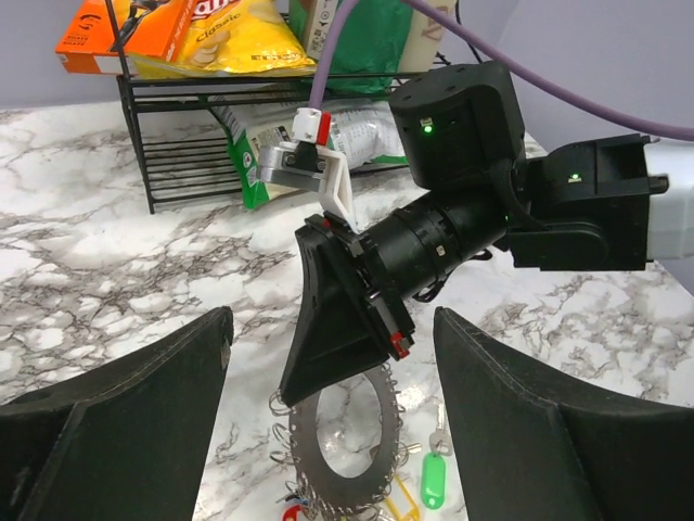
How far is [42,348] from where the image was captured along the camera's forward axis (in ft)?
1.25

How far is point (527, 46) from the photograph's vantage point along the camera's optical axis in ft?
2.72

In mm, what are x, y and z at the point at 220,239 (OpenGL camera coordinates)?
(-152, 31, -499)

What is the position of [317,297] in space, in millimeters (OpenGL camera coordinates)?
(-21, -20, -271)

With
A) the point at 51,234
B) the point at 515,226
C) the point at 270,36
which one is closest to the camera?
the point at 515,226

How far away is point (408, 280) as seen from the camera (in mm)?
277

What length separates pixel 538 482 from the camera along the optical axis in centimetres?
7.0

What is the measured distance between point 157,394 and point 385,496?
1.106ft

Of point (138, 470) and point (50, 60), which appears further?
point (50, 60)

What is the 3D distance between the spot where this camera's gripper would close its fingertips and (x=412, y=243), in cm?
13.9

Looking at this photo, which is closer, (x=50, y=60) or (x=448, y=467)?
(x=448, y=467)

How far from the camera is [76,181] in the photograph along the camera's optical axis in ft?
1.64

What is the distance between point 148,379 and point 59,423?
0.03 m

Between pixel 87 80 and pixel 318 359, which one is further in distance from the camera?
pixel 87 80

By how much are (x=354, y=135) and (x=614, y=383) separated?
44.1cm

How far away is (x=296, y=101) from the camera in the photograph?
0.49m

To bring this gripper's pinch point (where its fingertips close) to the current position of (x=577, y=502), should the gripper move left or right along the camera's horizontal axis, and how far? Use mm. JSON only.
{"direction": "right", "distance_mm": 40}

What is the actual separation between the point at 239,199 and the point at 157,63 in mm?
187

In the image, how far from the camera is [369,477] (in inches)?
14.63

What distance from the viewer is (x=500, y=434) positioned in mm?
86

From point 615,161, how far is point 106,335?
43.7 cm

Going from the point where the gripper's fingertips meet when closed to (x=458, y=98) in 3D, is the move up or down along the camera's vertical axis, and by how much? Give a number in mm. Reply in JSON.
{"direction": "up", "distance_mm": 111}

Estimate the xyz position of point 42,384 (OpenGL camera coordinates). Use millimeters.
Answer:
(-266, -103, -364)

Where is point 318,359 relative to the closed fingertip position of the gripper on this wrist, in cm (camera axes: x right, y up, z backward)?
(-1.5, -4.5, -14.1)

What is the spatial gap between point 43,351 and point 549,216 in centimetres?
42.9

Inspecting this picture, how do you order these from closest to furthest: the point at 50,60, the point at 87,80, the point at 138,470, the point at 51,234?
1. the point at 138,470
2. the point at 51,234
3. the point at 50,60
4. the point at 87,80

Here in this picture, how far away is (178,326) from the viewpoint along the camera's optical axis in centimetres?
42.5
